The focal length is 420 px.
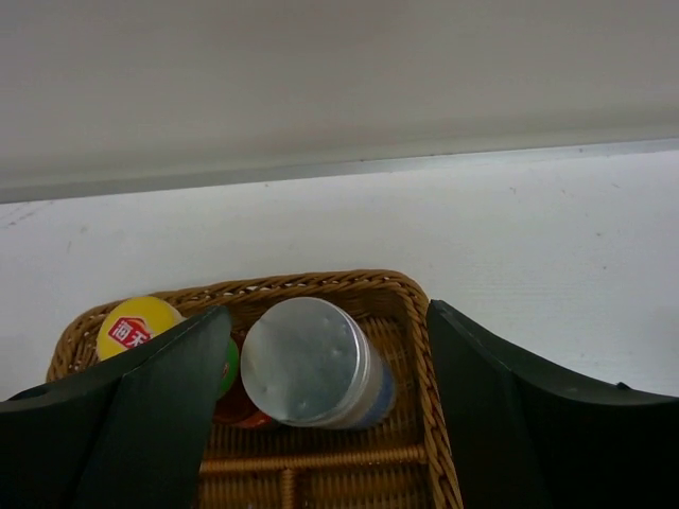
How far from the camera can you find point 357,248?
39.3 cm

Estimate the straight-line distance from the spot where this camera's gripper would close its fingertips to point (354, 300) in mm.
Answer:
179

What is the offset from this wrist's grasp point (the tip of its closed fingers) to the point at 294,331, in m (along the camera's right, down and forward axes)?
(-0.017, 0.015, 0.045)

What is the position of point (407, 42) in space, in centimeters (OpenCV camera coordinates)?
(5.3, -17.3, 33.3)

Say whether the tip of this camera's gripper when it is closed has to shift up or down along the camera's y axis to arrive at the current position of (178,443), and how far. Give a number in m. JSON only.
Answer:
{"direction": "down", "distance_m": 0.027}

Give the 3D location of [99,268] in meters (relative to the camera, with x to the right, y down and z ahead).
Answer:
(-0.253, 0.011, 0.432)

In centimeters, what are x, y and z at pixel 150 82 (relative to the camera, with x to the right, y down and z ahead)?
(-17.2, -15.9, 37.3)

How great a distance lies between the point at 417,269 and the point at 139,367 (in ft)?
1.005

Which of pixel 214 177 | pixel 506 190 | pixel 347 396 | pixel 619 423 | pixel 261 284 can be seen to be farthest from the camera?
pixel 214 177

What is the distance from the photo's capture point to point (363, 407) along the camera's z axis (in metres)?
0.213

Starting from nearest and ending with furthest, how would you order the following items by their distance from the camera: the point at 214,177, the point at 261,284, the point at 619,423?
the point at 619,423 < the point at 261,284 < the point at 214,177

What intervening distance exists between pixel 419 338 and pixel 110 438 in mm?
229

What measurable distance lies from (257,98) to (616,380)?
1.252 ft

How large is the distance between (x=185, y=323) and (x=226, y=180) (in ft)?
1.212

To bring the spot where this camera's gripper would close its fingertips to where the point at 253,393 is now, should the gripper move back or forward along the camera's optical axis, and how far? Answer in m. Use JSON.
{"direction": "forward", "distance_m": 0.038}

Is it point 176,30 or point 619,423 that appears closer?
point 619,423

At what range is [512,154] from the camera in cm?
41.6

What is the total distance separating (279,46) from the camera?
13.29 inches

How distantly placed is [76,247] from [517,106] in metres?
0.477

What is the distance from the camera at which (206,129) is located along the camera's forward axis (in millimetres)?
433

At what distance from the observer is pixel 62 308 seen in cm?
41.7

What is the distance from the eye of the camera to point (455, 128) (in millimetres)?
425

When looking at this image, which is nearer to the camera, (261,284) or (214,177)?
(261,284)

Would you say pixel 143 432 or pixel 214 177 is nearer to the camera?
pixel 143 432

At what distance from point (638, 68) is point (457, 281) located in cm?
23.5

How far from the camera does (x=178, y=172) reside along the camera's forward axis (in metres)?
0.485

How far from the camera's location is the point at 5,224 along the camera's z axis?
0.486 m
